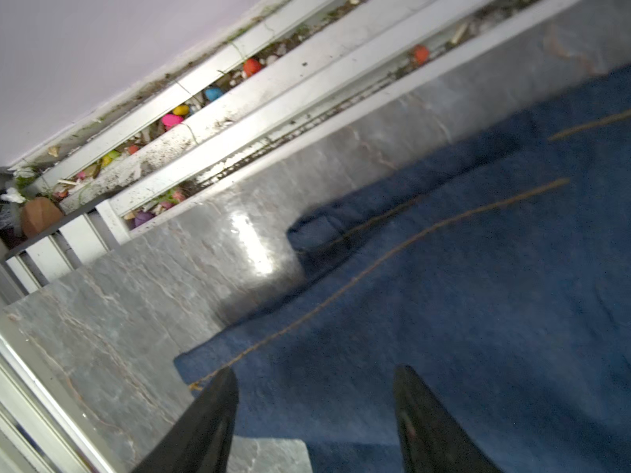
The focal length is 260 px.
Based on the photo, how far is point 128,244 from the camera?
12.8 cm

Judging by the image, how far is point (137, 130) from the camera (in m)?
0.160

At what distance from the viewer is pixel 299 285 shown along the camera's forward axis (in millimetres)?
123

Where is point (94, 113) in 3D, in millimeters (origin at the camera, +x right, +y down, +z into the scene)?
(-136, -70, 158)

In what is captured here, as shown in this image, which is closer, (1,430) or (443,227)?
(443,227)

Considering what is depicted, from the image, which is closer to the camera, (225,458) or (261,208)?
(225,458)

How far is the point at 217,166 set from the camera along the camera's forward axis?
140mm

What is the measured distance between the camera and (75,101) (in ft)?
0.471

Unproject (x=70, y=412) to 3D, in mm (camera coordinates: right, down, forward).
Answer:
(-158, 106, 168)

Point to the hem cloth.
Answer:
(459,306)

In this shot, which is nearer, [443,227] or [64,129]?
[443,227]

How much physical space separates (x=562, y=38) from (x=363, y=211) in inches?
3.28

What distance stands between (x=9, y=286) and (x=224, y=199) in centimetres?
16.3

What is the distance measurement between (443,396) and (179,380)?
0.449 feet

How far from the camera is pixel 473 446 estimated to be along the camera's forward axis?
0.063 metres

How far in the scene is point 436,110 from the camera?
0.324 feet

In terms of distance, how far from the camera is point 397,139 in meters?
0.103

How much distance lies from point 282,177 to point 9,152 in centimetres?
18.5
